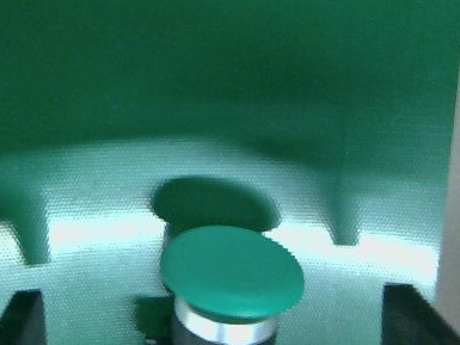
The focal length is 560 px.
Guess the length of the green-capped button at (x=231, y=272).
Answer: I make the green-capped button at (x=231, y=272) about 4 cm.
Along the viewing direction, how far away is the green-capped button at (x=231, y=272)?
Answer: Somewhere near 15 cm.
